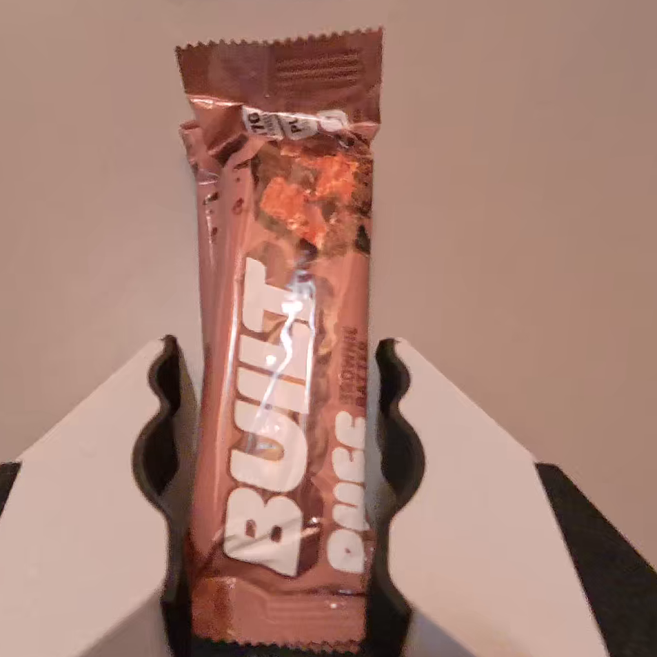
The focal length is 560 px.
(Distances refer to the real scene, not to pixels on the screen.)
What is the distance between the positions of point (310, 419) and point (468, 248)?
8.0 cm

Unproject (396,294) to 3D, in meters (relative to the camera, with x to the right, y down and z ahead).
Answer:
(0.019, -0.008, 0.161)

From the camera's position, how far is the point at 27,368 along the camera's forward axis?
14.4 cm

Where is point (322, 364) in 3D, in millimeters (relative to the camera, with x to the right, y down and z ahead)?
(-1, 9, 119)

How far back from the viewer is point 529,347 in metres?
0.158

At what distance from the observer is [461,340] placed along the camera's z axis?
15.7cm

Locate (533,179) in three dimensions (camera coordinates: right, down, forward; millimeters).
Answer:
(60, -42, 178)

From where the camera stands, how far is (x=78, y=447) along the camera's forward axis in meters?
0.091

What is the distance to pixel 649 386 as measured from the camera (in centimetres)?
15.6

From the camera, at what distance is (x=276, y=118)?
0.140 m

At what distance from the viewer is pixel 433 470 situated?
9.2 centimetres

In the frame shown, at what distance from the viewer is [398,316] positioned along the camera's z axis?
0.159 meters

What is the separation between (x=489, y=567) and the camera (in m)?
0.074
